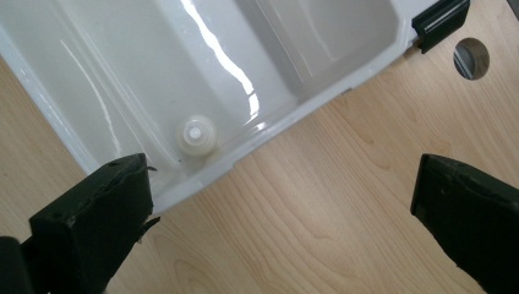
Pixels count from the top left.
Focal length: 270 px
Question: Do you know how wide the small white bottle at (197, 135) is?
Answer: 3.4 cm.

